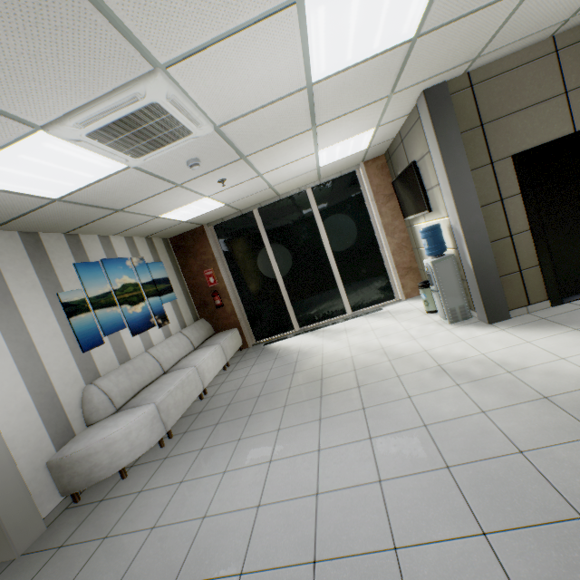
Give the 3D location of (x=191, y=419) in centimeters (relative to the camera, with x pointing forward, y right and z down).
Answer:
(444, -150, 198)

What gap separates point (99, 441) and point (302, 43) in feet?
14.4

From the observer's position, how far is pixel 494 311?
13.3 ft

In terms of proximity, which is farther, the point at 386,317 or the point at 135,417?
the point at 386,317

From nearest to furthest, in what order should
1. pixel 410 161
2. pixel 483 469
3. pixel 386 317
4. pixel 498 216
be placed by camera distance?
pixel 483 469 → pixel 498 216 → pixel 410 161 → pixel 386 317

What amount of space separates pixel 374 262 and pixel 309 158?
3.12 metres

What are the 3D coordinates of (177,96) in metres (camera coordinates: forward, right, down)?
(2.21, -0.86, -1.48)

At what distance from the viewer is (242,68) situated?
7.27 feet

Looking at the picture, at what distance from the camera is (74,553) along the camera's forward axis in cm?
255

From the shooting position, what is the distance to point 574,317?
351cm

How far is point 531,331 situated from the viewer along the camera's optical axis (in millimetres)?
3545

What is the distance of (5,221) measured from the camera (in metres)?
3.35

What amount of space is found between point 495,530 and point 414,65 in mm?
4003

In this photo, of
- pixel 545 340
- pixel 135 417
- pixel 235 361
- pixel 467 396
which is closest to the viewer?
pixel 467 396

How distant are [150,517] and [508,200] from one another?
17.9 ft

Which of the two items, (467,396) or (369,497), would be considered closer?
(369,497)

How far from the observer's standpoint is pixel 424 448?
2359 millimetres

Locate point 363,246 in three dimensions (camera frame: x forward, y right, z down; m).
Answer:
(6.96, 1.77, -1.03)

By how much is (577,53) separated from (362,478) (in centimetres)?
540

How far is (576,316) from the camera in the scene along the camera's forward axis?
3.51m

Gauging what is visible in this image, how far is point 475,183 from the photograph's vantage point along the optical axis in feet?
12.7

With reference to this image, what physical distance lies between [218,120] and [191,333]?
4.84 meters

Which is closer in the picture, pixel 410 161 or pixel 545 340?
pixel 545 340
